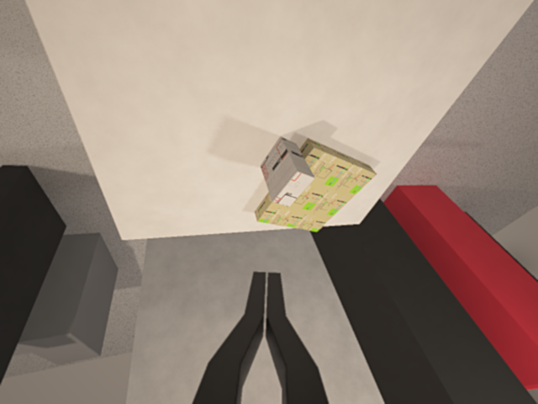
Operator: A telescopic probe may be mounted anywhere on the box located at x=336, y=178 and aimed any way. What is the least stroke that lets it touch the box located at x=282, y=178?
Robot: approx. 1.3cm
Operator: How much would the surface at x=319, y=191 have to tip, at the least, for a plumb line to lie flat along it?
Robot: approx. 90°
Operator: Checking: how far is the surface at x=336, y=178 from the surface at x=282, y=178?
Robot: approx. 15.1cm
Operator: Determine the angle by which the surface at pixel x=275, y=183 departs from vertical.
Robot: approx. 0°
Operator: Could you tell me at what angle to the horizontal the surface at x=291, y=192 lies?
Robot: approx. 0°
